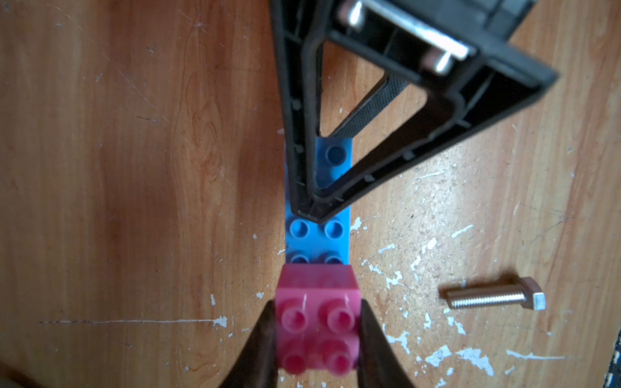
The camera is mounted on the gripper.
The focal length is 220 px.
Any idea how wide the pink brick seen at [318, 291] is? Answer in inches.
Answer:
Somewhere near 1.1 inches.
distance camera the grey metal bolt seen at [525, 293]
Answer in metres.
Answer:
That's 0.169 metres.
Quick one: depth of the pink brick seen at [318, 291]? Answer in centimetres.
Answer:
I'd estimate 7.6 centimetres.
